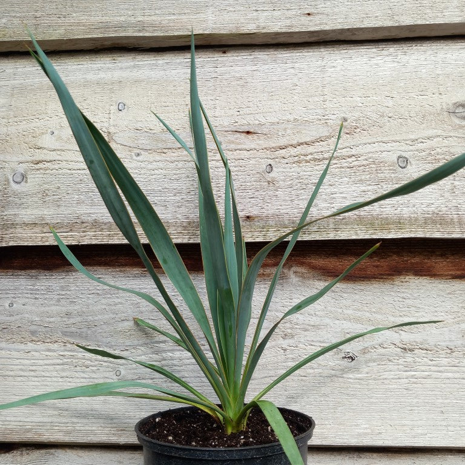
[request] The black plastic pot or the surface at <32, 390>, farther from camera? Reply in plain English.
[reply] That's the surface at <32, 390>.
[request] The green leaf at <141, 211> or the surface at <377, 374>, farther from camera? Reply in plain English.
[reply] That's the surface at <377, 374>.
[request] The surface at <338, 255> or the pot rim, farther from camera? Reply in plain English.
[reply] That's the surface at <338, 255>.
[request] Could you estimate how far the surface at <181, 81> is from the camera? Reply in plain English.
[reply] Its depth is about 995 mm.
